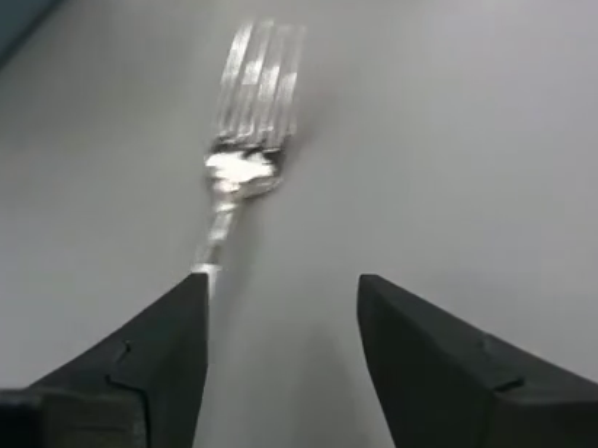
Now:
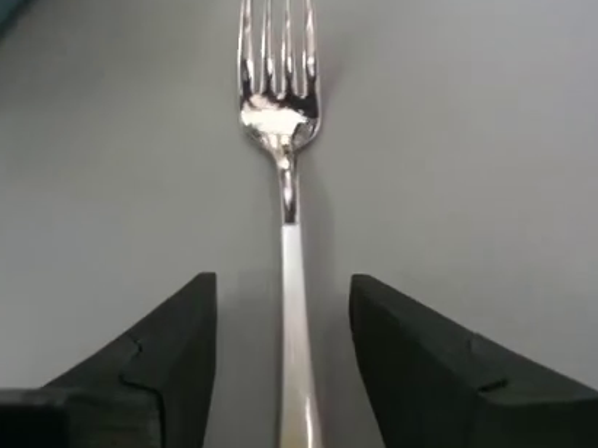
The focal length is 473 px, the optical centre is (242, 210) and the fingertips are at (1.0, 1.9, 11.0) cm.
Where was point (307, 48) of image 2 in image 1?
[286, 106]
